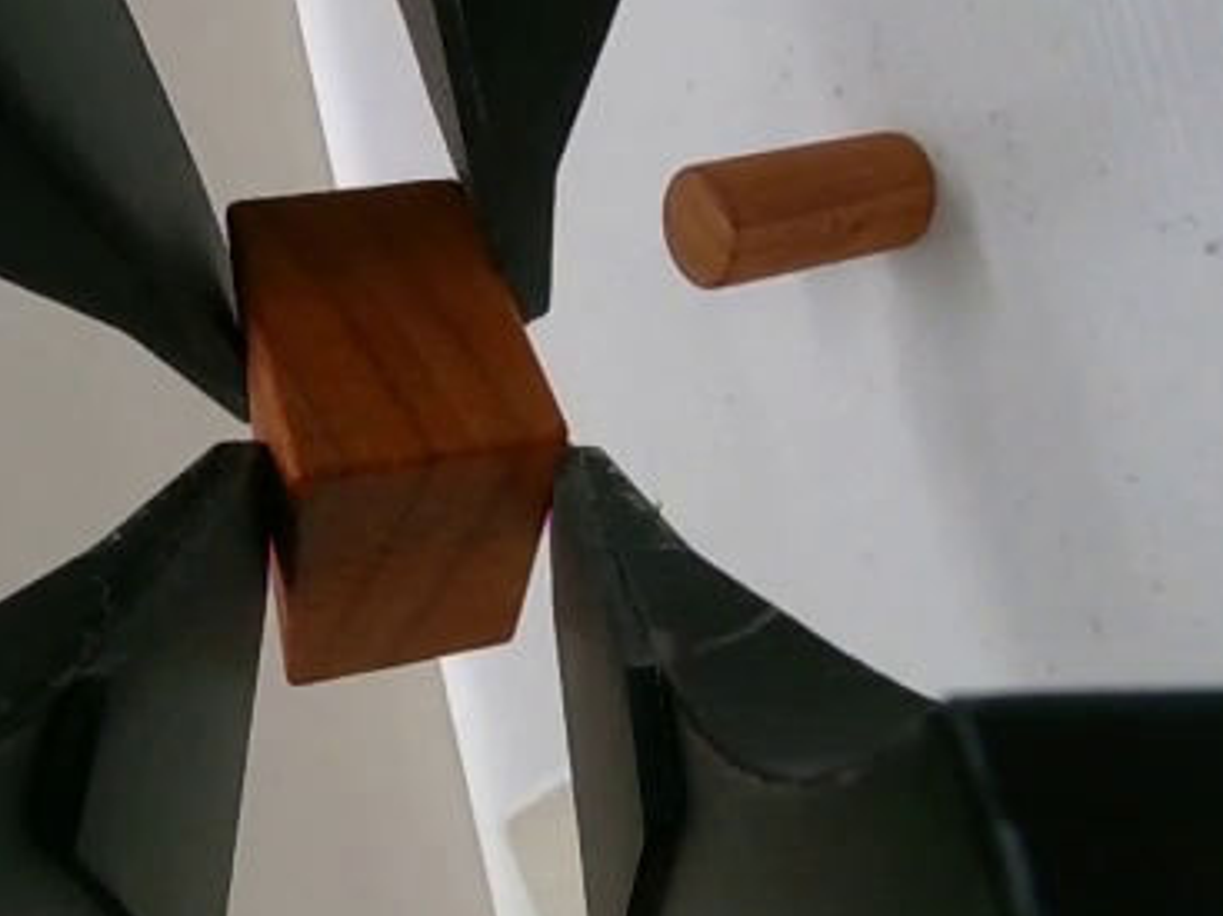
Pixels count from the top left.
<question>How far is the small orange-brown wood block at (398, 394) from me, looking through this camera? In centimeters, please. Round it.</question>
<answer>14 centimeters.</answer>
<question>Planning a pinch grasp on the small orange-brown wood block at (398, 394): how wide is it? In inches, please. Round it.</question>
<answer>1 inch wide.</answer>
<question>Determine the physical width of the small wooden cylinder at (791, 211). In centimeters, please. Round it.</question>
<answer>3 centimeters, roughly.</answer>
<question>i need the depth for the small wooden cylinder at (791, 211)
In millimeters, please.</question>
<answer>Close to 291 millimeters.</answer>
